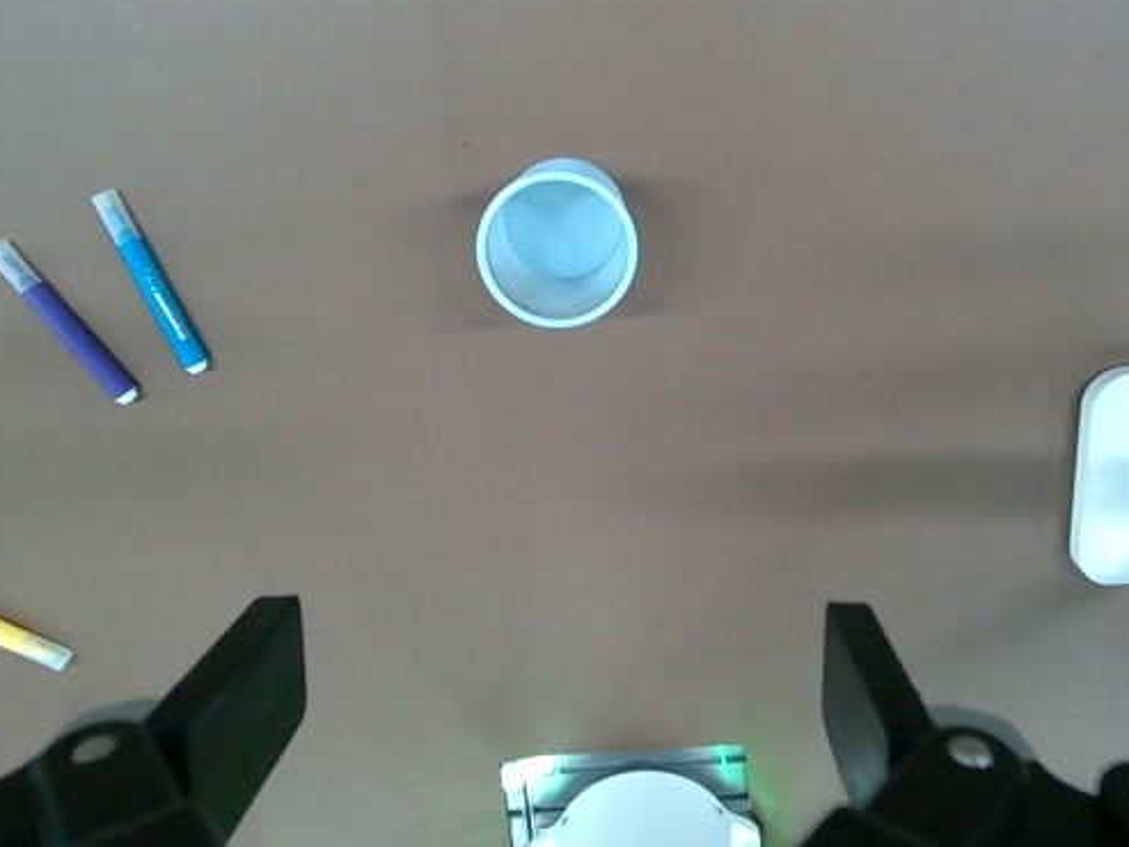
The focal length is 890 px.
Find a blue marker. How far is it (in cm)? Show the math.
Pixel: (111, 207)
Opposite edges: (102, 194), (201, 369)
Size in the image = sqrt((201 - 102)^2 + (369 - 194)^2) = 201 px
True size: about 13.2 cm
Distance from the camera = focal length * true size / size in the image = 890 * 13.2 / 201 = 58.4 cm
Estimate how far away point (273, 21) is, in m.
0.554
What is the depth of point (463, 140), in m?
0.576
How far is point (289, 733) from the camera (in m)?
0.141
